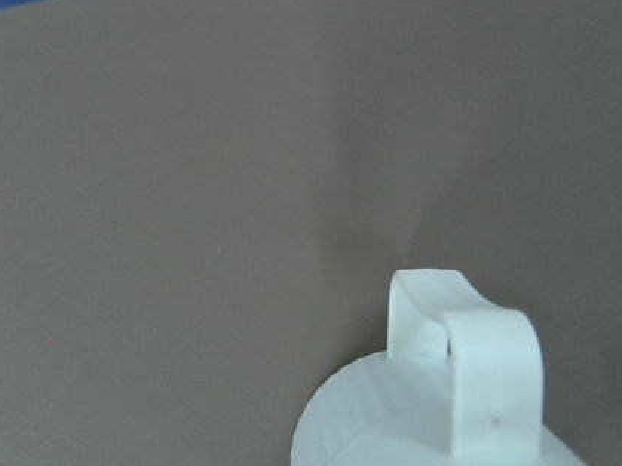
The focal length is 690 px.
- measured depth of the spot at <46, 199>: 8.5 inches.
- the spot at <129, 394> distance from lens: 8.9 inches.
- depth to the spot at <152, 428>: 9.0 inches.
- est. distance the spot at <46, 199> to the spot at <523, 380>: 6.0 inches.
